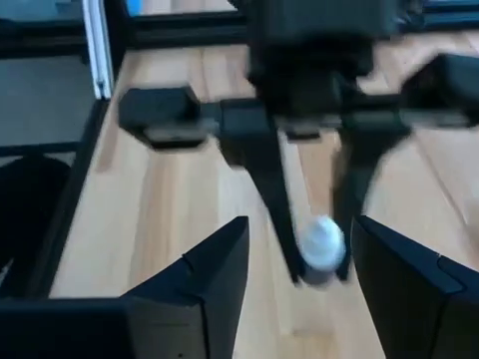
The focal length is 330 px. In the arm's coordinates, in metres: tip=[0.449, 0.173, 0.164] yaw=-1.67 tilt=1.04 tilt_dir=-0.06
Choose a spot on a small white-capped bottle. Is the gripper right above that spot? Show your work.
Small white-capped bottle: at (321, 240)
Going straight down, the gripper lands at: (305, 348)
Error right in the picture ≈ 0.006 m
Error up in the picture ≈ 0.012 m
Picture right, in the arm's axes = (cos(yaw), sin(yaw)) = (cos(-1.67), sin(-1.67)) = (-0.099, -0.995)
Picture up, in the arm's axes = (-sin(yaw), cos(yaw)) = (0.995, -0.099)
Move = error right × picture right + error up × picture up = 0.006 × (-0.099, -0.995) + 0.012 × (0.995, -0.099) = (0.011, -0.007) m
New position = tip + move = (0.449, 0.173) + (0.011, -0.007) = (0.460, 0.166) m
Distance to move = √(0.011² + (-0.007)²) = 0.013 m
Lined up (within 0.02 m)? 0.013 < 0.02, so yes
